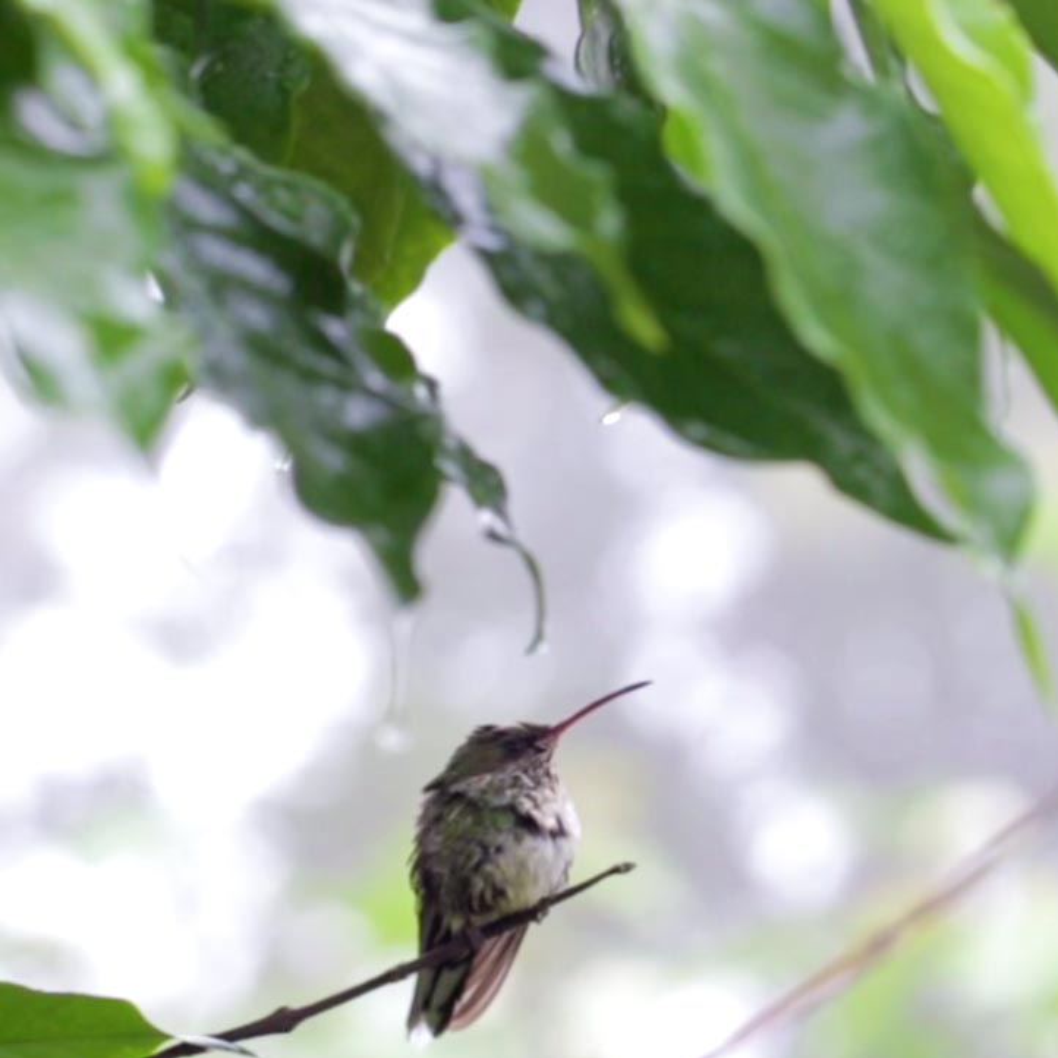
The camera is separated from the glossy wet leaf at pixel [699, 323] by 64 centimetres.
